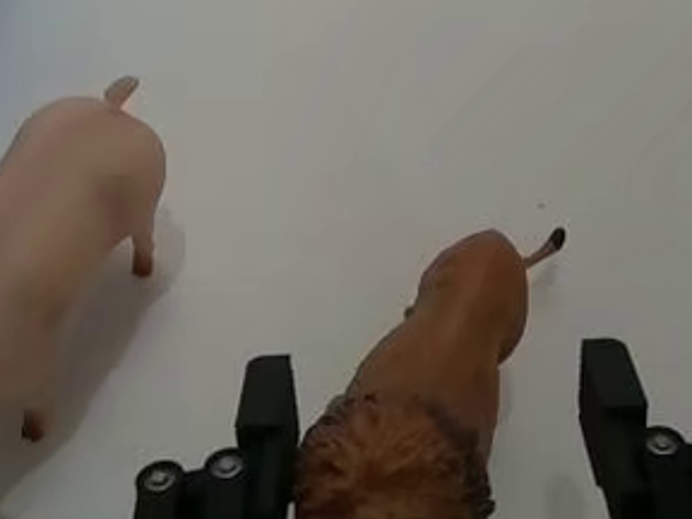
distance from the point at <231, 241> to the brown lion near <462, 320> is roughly 0.082 m
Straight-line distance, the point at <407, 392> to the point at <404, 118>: 0.125 m.
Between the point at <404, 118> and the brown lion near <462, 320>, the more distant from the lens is the point at <404, 118>.
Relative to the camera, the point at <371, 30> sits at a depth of 0.288 m.
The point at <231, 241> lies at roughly 0.240 m from the camera.
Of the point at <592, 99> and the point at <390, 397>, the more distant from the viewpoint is the point at <592, 99>.
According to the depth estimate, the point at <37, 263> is 0.179 m from the camera.
